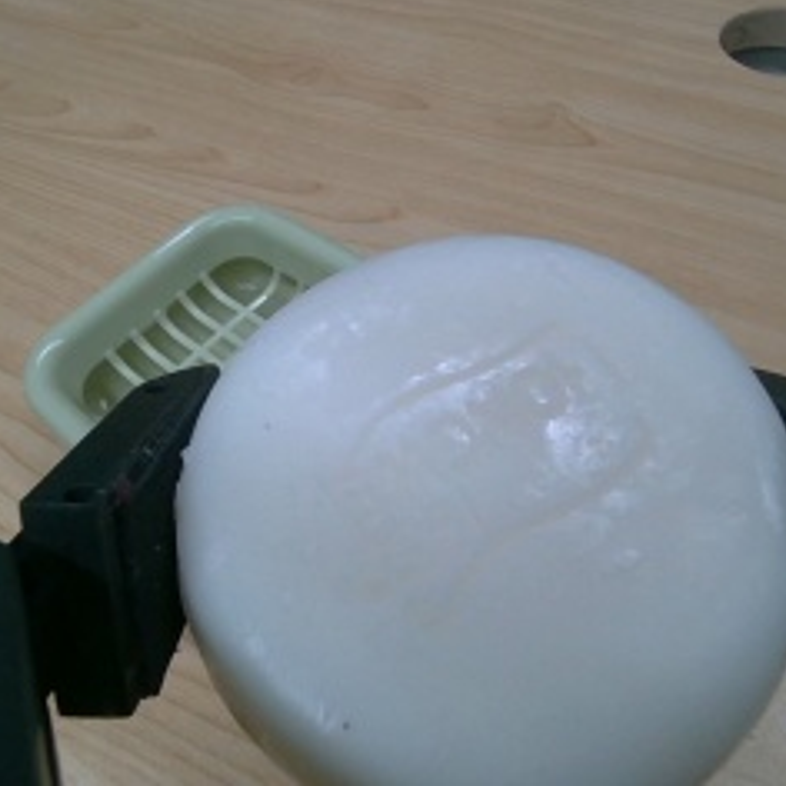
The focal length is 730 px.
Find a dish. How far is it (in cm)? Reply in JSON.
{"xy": [178, 328], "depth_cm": 20.5}
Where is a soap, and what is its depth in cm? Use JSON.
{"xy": [497, 521], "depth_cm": 6.7}
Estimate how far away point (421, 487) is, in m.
0.069
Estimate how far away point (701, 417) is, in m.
0.072
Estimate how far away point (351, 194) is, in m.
0.259
